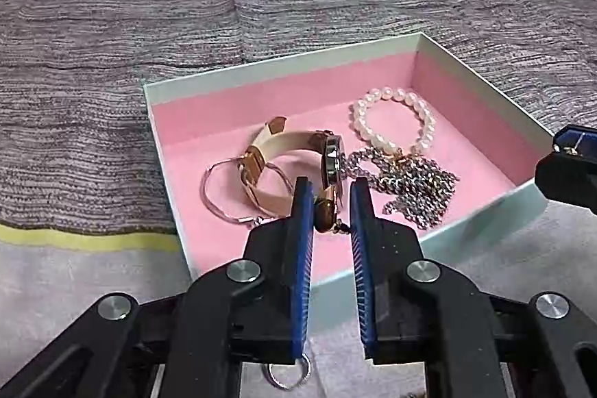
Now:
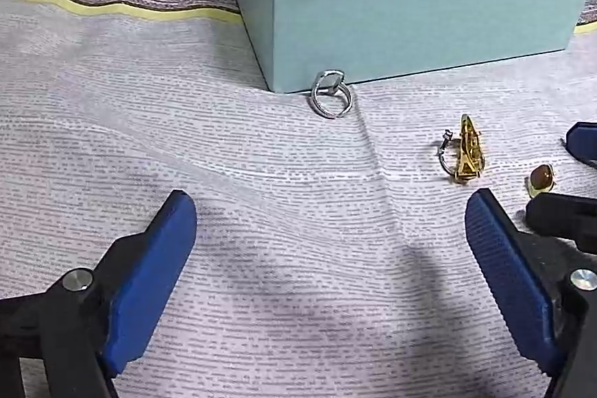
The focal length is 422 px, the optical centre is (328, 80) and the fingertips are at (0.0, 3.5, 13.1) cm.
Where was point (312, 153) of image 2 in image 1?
out of view
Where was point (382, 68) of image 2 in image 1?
[341, 314]
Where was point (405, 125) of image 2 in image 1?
[367, 384]
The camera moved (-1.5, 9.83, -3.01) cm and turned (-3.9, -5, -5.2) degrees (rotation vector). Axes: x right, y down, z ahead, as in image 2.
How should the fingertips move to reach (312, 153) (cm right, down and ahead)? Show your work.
Same point in image 1: out of view, so can't triangulate
Estimated depth ~ 15.7 cm
Right of the camera = (x - centre x) * depth / focal length = (312 - 328) * 15.7 / 422 = -0.6 cm
Down from the camera = (y - centre y) * depth / focal length = (153 - 80) * 15.7 / 422 = 2.7 cm
Offset = (right, down, depth) - fingertips = (-0.6, 2.7, 15.7) - (0.0, 3.5, 13.1) = (-0.6, -0.8, 2.6) cm
If I closed now, would that point be between the fingertips? no
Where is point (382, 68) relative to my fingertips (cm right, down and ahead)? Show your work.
Same point in image 1: (341, 314)
Lens distortion: too large to triangulate
Estimated depth ~ 19.7 cm
Right of the camera = (x - centre x) * depth / focal length = (382 - 328) * 19.7 / 422 = 2.5 cm
Down from the camera = (y - centre y) * depth / focal length = (68 - 80) * 19.7 / 422 = -0.6 cm
Offset = (right, down, depth) - fingertips = (2.5, -0.6, 19.7) - (0.0, 3.5, 13.1) = (2.5, -4.1, 6.6) cm
If I closed now, would that point be between the fingertips? no
